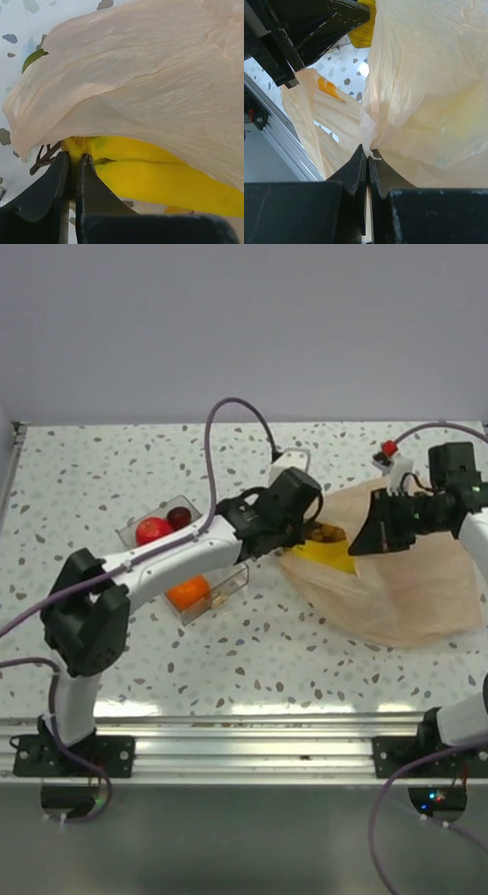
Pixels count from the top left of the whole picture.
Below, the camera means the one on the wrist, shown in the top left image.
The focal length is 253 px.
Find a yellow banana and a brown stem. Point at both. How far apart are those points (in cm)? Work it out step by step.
Yellow banana: at (168, 180), depth ~ 19.7 cm
Brown stem: at (42, 157), depth ~ 27.3 cm
Offset in the image plane ~ 11.3 cm
Depth offset = 27.3 - 19.7 = 7.6 cm
Total distance = sqrt(offset in the image plane**2 + depth offset**2) = sqrt(11.3**2 + 7.6**2) = 13.6 cm
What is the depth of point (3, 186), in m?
0.268
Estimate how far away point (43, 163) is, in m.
0.274
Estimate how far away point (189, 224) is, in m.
0.033
